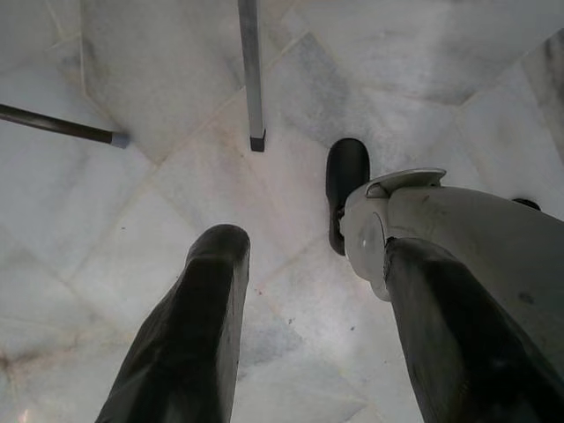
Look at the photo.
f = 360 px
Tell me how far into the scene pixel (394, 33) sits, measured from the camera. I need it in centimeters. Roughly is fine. ~57 cm
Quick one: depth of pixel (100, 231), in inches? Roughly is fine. ~26 in
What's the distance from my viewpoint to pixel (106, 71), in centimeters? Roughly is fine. ~60 cm
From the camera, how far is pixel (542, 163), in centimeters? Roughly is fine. ~60 cm
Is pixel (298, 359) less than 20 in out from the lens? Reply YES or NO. NO
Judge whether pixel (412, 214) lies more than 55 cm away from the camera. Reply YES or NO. NO
